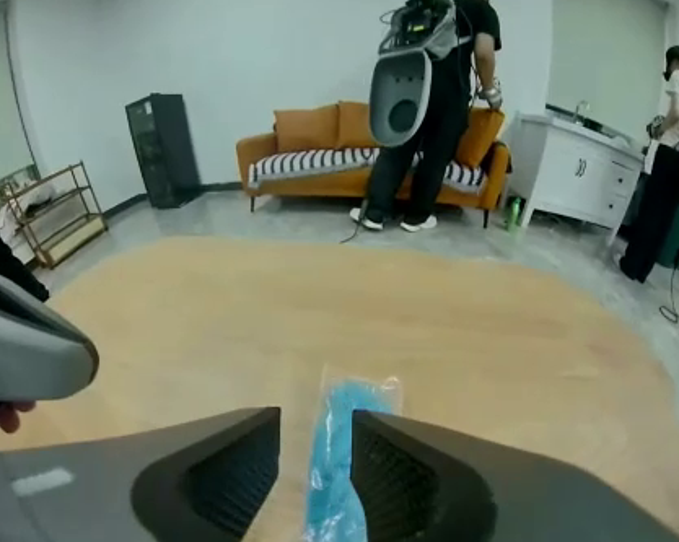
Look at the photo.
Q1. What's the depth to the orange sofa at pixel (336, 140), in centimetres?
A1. 173.2

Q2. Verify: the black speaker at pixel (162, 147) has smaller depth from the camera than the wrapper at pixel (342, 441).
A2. no

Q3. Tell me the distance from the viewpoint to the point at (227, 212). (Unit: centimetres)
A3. 182.8

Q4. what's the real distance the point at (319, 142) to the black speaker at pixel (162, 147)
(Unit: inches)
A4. 54.4

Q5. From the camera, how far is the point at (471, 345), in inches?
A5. 9.3

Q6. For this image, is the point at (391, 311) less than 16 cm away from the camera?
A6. no

